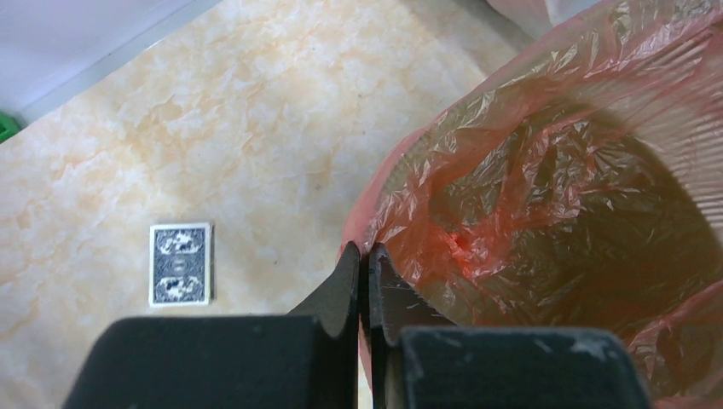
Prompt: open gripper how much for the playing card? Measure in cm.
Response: roughly 6.7 cm

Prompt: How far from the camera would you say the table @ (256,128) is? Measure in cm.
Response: 44.5 cm or so.

